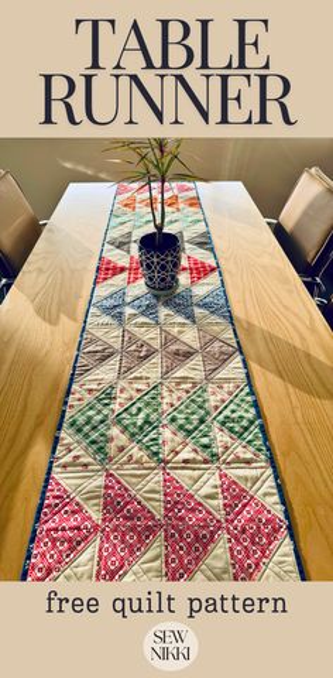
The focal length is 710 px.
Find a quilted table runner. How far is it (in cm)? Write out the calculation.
Pixel: (161, 430)
Edges: (144, 189), (164, 579)
Size in the image = √((164 − 144)² + (579 − 189)²) = 391 px
Actual size ≈ 85.3 cm
Distance from the camera = focal length × actual size ÷ size in the image = 710 × 85.3 ÷ 391 = 154.9 cm
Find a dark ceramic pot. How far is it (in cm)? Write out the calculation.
Pixel: (160, 262)
Edges: (155, 233), (162, 294)
Size in the image = √((162 − 155)² + (294 − 233)²) = 61 px
Actual size ≈ 17.0 cm
Distance from the camera = focal length × actual size ÷ size in the image = 710 × 17.0 ÷ 61 = 197.9 cm
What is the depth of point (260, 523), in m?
1.42
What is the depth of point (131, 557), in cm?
137.7
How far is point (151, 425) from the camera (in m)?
1.60
